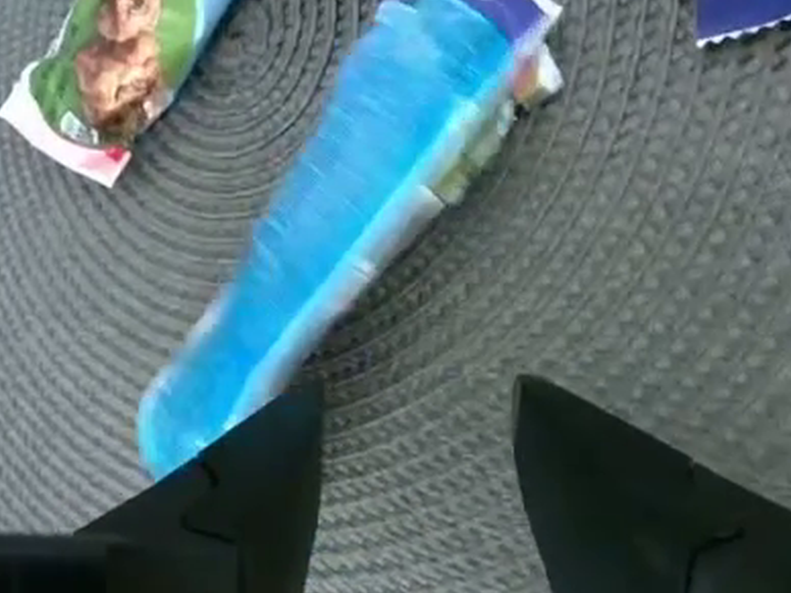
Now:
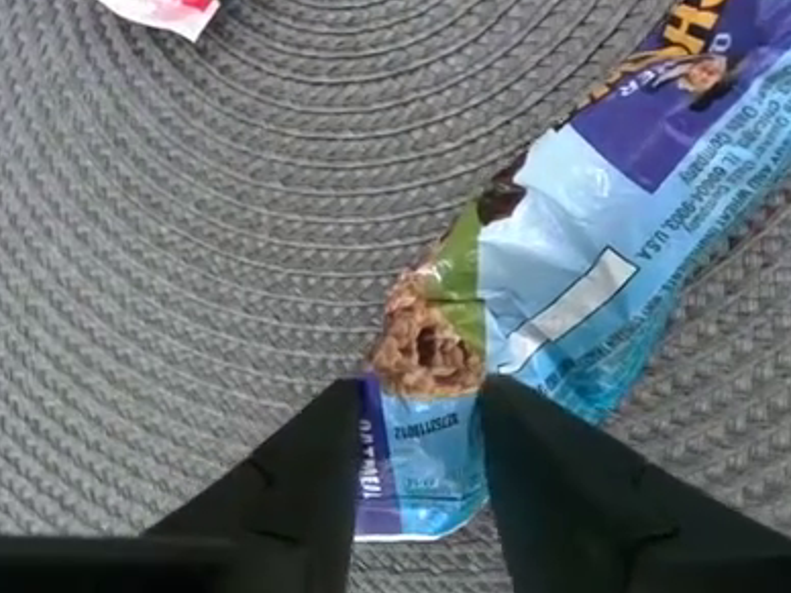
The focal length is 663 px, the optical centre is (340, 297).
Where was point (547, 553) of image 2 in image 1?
on the gripper
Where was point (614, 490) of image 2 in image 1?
on the gripper
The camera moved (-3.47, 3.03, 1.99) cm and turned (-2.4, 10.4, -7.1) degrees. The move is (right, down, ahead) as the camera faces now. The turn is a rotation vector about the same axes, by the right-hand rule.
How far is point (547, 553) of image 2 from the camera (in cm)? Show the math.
In image 1: it moves with the camera, so can't triangulate
Depth by eye ≈ 7.8 cm
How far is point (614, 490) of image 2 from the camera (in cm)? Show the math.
In image 1: it moves with the camera, so can't triangulate
Depth by eye ≈ 6.8 cm
